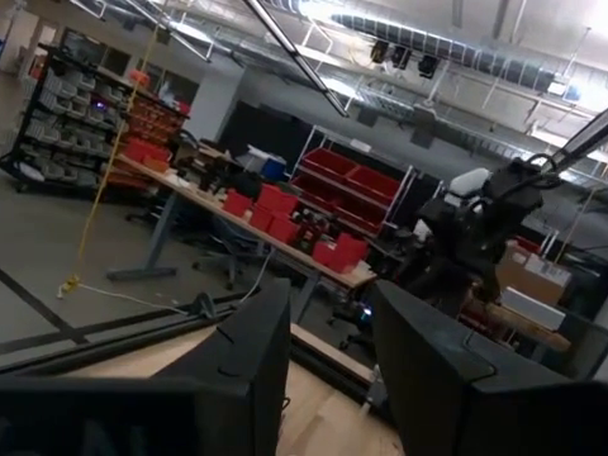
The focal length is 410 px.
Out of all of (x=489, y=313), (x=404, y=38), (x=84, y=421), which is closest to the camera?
(x=84, y=421)

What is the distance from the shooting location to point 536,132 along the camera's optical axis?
373.7cm

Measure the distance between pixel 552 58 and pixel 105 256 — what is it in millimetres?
3780

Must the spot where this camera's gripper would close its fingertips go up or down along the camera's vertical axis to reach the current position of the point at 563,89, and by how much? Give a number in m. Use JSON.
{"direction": "up", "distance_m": 1.071}

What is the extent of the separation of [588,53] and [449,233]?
10.518ft

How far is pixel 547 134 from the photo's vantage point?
3708 millimetres

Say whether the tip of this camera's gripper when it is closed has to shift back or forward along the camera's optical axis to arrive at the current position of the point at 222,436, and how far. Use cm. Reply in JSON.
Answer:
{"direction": "back", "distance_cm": 6.7}

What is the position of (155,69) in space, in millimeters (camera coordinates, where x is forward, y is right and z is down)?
(5056, -1847, -1968)

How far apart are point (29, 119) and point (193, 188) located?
2.064m

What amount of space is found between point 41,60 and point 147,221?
74.32 inches

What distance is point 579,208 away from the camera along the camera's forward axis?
168.44 inches

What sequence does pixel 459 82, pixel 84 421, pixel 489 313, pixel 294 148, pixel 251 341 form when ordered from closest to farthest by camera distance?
pixel 84 421, pixel 251 341, pixel 489 313, pixel 459 82, pixel 294 148

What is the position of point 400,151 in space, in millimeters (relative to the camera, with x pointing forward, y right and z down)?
(4754, 1116, -884)

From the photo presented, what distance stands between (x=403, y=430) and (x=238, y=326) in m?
0.042

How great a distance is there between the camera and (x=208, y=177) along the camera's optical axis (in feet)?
9.961

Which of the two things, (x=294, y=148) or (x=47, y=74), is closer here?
(x=47, y=74)

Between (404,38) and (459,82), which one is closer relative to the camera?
(404,38)

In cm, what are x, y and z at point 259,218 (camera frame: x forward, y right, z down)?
(254.3, -28.0, -5.8)

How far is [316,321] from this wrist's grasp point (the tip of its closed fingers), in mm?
4173

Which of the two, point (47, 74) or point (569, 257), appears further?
point (569, 257)

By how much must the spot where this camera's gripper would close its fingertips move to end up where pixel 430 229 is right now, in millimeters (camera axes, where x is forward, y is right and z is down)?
(471, 168, -17)

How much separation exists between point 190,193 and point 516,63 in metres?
2.661

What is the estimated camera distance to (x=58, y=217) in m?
3.577

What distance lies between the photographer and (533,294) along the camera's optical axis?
2.397m

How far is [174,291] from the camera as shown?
10.572ft

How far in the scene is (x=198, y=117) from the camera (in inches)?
210.79

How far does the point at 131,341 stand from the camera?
0.576m
